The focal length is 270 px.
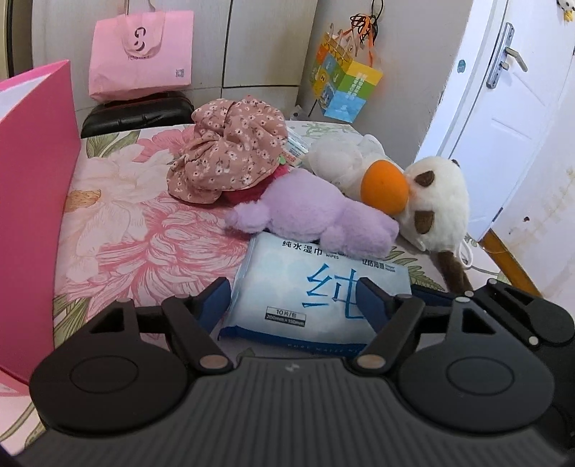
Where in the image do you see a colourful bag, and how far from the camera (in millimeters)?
[344, 86], 664 millimeters

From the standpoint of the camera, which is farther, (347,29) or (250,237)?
(347,29)

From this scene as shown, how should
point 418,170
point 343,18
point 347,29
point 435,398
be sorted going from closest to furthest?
point 435,398, point 418,170, point 347,29, point 343,18

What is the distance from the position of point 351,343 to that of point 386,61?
30.28 inches

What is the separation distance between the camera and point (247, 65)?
880mm

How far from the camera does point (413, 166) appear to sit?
0.215 meters

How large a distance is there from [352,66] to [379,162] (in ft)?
1.797

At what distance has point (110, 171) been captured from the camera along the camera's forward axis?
22.0 cm

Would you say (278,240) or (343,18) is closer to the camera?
(278,240)

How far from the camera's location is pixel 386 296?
11.4 cm

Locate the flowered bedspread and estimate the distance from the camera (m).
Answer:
[119,230], 0.175 m

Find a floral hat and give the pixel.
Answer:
[230,158]

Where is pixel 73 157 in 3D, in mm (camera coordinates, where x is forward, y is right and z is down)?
(212, -232, -69)

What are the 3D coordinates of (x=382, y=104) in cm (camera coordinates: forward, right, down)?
(69.2, 26.7, -33.9)

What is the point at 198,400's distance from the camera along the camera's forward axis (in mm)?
45

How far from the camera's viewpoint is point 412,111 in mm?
611

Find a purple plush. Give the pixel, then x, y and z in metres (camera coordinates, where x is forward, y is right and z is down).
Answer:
(316,215), at (0.180, 0.018, -0.004)

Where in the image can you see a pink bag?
(140, 50)

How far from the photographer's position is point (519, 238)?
108.6 centimetres

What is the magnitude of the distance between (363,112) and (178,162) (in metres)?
0.716

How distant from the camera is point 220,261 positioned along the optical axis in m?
0.176

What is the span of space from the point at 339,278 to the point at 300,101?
108.1cm

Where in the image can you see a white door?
[510, 107]
